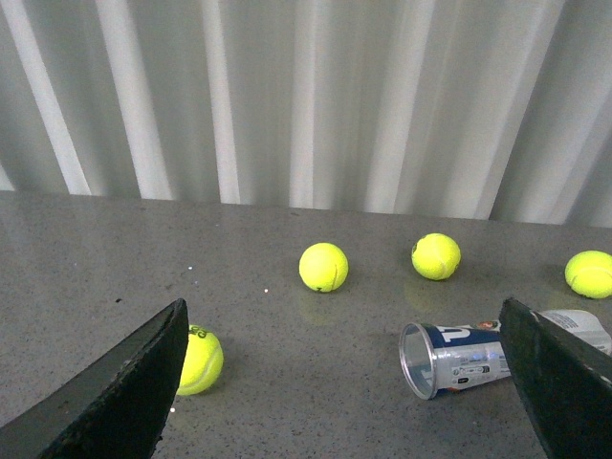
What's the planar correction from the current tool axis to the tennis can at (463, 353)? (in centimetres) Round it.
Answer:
14cm to the right; 21cm down
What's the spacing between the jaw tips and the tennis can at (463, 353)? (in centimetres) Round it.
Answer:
32cm
